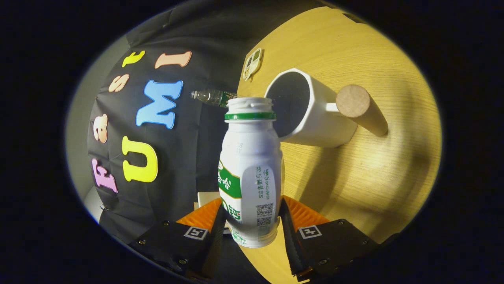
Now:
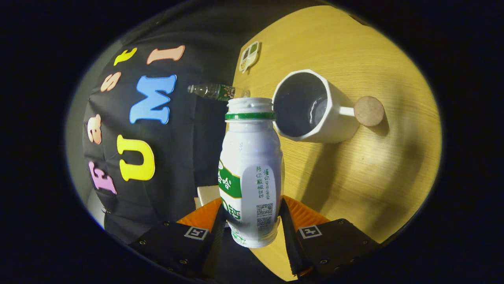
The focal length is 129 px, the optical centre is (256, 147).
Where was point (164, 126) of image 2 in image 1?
[169, 131]
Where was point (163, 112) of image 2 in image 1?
[169, 117]
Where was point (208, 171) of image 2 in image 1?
[210, 178]
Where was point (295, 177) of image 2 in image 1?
[292, 185]
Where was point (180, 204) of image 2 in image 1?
[180, 207]
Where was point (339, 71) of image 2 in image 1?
[335, 73]
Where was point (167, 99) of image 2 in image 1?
[173, 105]
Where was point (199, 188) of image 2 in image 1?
[199, 193]
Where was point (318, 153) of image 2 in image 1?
[316, 159]
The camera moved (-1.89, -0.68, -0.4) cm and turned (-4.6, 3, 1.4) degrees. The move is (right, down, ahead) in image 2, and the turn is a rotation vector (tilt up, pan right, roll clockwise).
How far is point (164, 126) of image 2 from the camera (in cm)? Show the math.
Same point in image 1: (169, 131)
Lens distortion: too large to triangulate
Depth ≈ 58.7 cm
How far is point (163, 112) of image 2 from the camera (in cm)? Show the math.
Same point in image 1: (169, 117)
Lens distortion: too large to triangulate
Depth ≈ 57.6 cm
